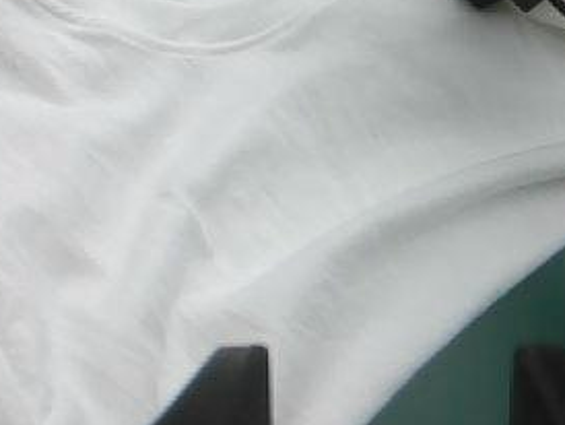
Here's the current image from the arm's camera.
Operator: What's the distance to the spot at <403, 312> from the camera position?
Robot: 41.7 centimeters
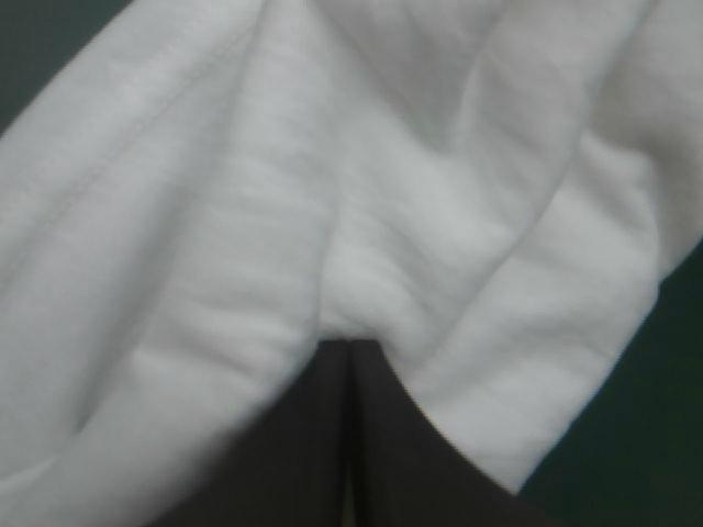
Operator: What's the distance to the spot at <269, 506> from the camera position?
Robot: 6.2 centimeters
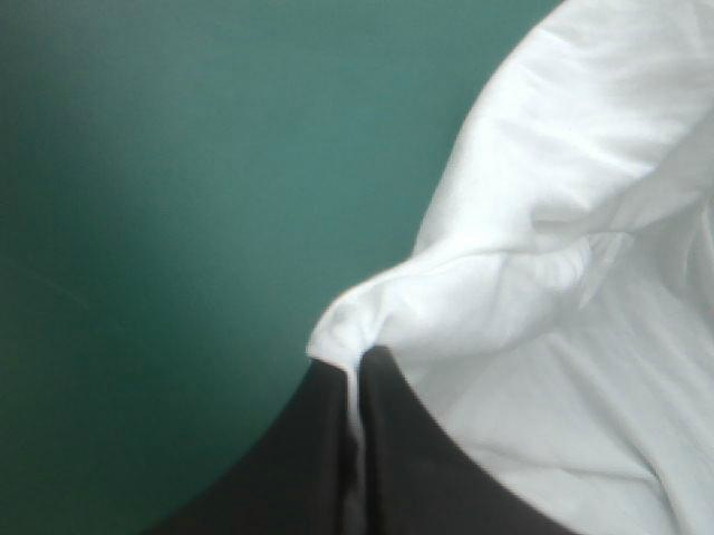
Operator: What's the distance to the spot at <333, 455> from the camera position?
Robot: 7.7 centimeters
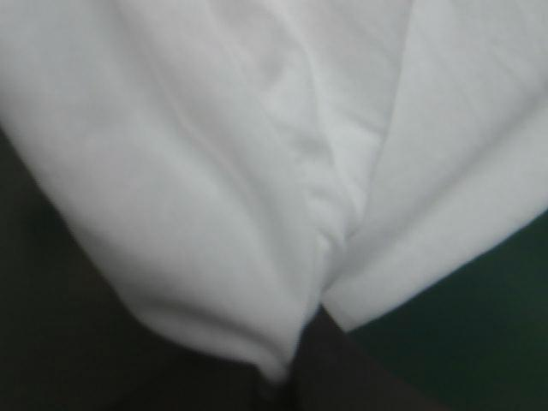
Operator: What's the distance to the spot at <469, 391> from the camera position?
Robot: 13.0 centimeters
